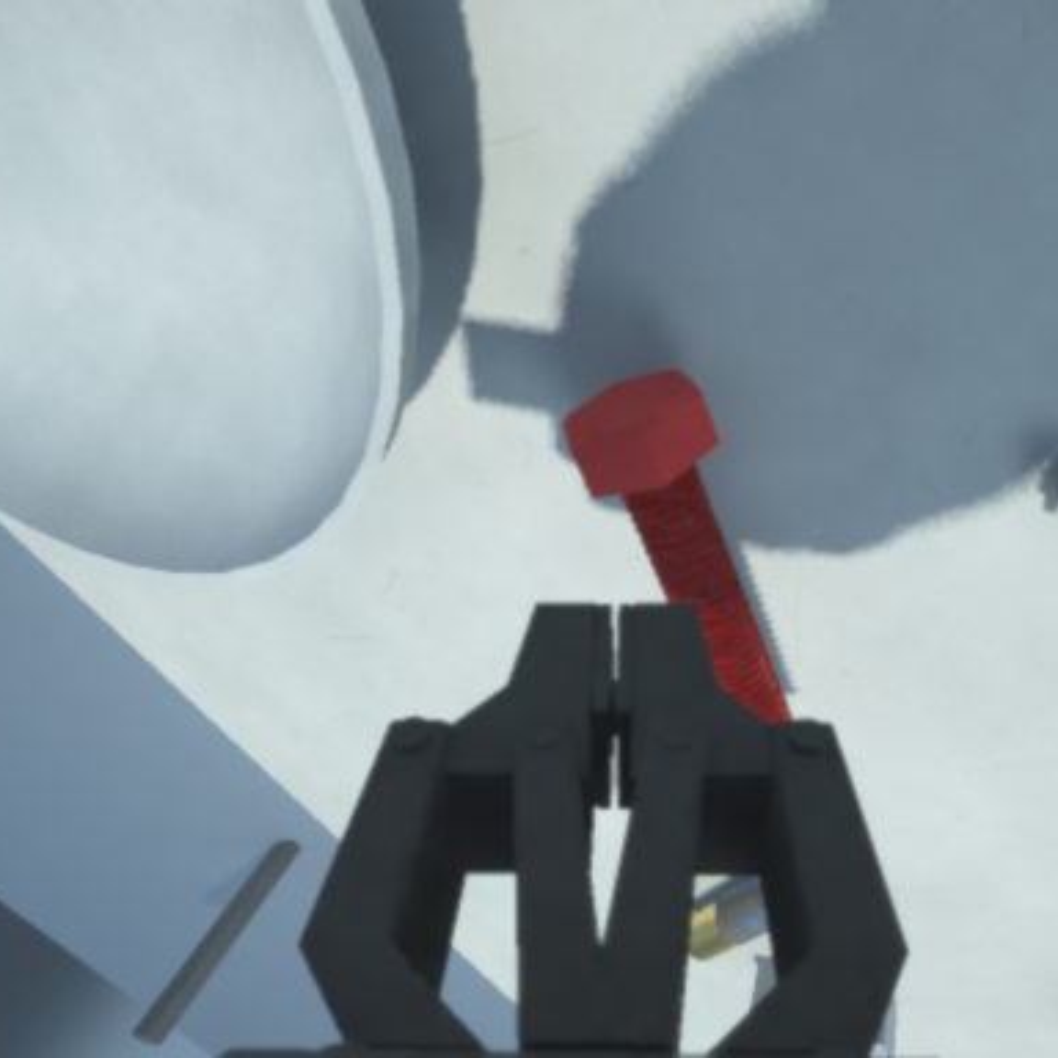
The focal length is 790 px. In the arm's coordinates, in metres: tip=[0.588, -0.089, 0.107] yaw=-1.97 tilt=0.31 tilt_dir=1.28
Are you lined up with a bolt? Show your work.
Bolt: pixel (676, 519)
Where the gripper would land: (683, 513)
Gap right in the image ≈ 0.000 m
Gap up in the image ≈ 0.001 m
Image right, in the arm's axes = (cos(yaw), sin(yaw)) = (cos(-1.97), sin(-1.97)) = (-0.389, -0.921)
Image up, in the arm's axes = (-sin(yaw), cos(yaw)) = (0.921, -0.389)
Move = gap right × image right + gap up × image up = 0.000 × (-0.389, -0.921) + 0.001 × (0.921, -0.389) = (0.001, 0.000) m
Target = tip + move = (0.588, -0.089) + (0.001, 0.000) = (0.589, -0.089) m
Length of the move = √(0.001² + 0.000²) = 0.001 m
Lined up (within 0.02 m)? 0.001 < 0.02, so yes
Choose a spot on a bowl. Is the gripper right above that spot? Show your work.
Bowl: pixel (163, 274)
Where the gripper would land: (683, 513)
Gap right in the image ≈ -0.120 m
Gap up in the image ≈ 0.030 m
Image right, in the arm's axes = (cos(yaw), sin(yaw)) = (cos(-1.97), sin(-1.97)) = (-0.389, -0.921)
Image up, in the arm's axes = (-sin(yaw), cos(yaw)) = (0.921, -0.389)
Move = gap right × image right + gap up × image up = -0.120 × (-0.389, -0.921) + 0.030 × (0.921, -0.389) = (0.074, 0.099) m
Target = tip + move = (0.588, -0.089) + (0.074, 0.099) = (0.662, 0.010) m
Length of the move = √(0.074² + 0.099²) = 0.124 m
Lined up (within 0.02 m)? 0.124 ≥ 0.02, so no
